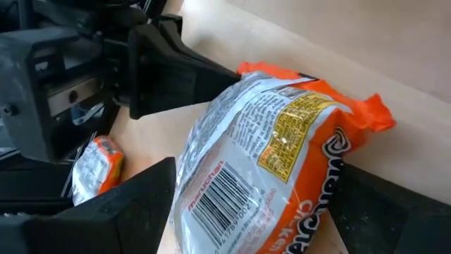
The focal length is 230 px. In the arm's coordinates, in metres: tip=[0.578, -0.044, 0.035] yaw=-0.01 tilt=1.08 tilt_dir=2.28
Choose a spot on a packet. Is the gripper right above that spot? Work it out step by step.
Packet: at (268, 141)
Going straight down, the gripper lands at: (247, 166)
Gap right in the picture ~ 0.021 m
Gap up in the picture ~ 0.005 m
Picture right, in the arm's axes = (cos(yaw), sin(yaw)) = (cos(-0.01), sin(-0.01)) = (1.000, -0.010)
Picture up, in the arm's axes = (-sin(yaw), cos(yaw)) = (0.010, 1.000)
Move = gap right * picture right + gap up * picture up = 0.021 * (1.000, -0.010) + 0.005 * (0.010, 1.000) = (0.021, 0.005) m
Goal = tip + move = (0.578, -0.044) + (0.021, 0.005) = (0.599, -0.039) m
Length of the move = sqrt(0.021**2 + 0.005**2) = 0.022 m
Lined up (within 0.02 m)? 0.022 >= 0.02, so no
